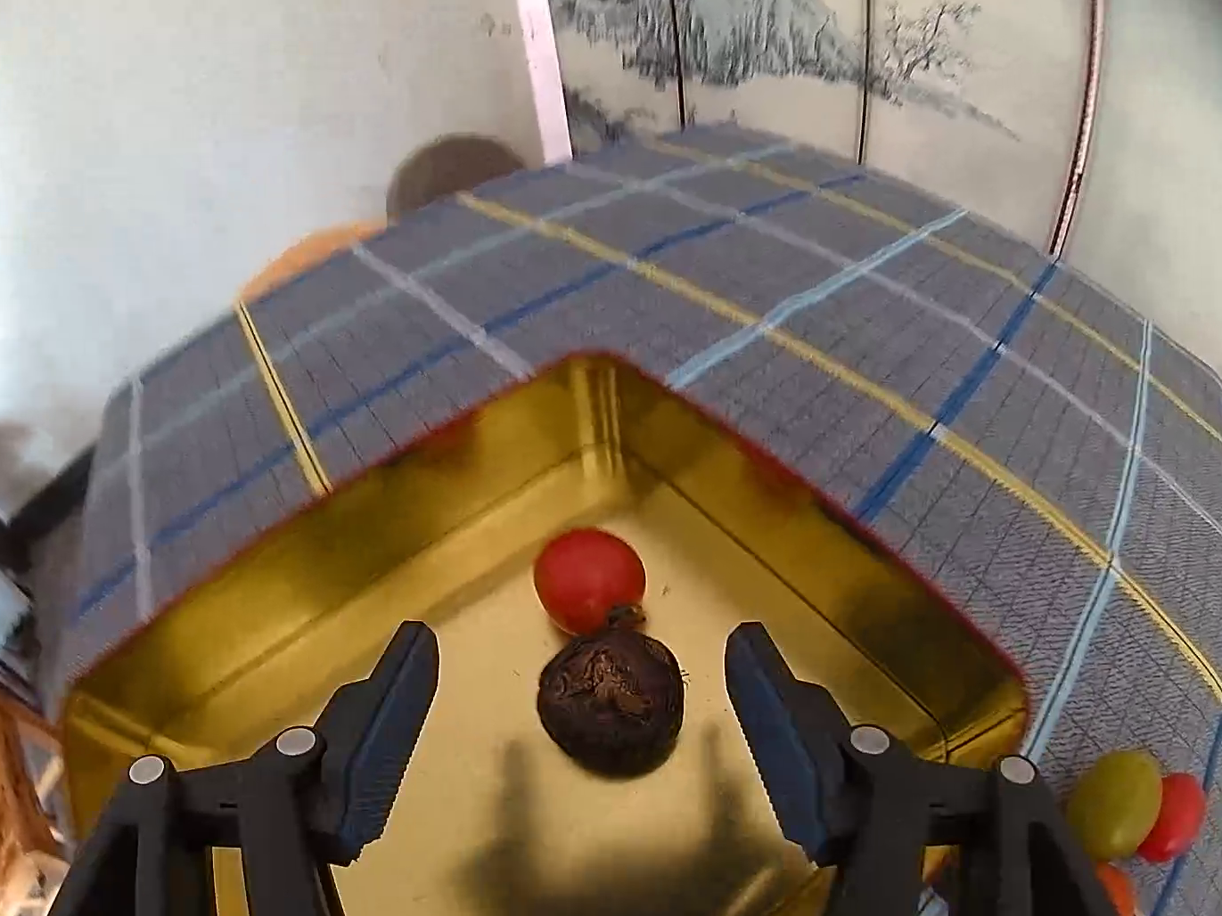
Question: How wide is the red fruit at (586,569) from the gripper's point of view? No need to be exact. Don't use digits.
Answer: thirty-one millimetres

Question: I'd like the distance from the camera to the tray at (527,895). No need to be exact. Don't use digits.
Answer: one hundred nineteen millimetres

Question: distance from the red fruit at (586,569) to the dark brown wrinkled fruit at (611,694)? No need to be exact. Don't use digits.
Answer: thirty-eight millimetres

